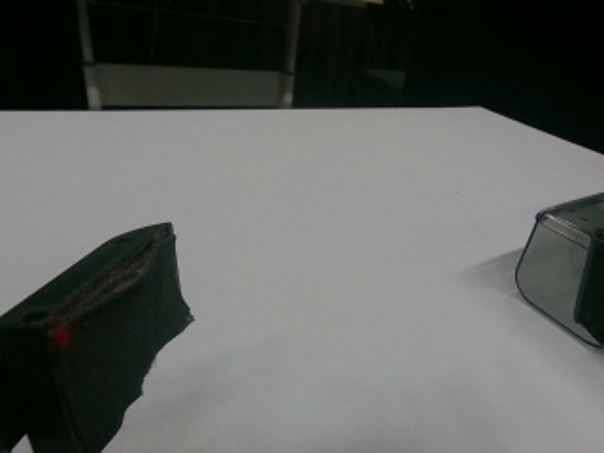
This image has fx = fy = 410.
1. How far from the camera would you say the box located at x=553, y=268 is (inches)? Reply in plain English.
Approximately 7.7 in.
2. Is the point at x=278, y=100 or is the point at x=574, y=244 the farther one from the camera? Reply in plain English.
The point at x=278, y=100 sits farther back.
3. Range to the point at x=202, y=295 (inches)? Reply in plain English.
It's roughly 7.5 in from the lens.
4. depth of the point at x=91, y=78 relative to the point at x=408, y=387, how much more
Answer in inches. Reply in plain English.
The point at x=91, y=78 sits 49.3 in further back.
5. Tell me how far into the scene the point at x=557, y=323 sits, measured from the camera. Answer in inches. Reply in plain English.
Its depth is about 7.8 in.
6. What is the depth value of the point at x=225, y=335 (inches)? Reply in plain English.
Depth: 6.7 in.
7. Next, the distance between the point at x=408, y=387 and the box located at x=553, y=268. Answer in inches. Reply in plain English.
4.0 in or so.
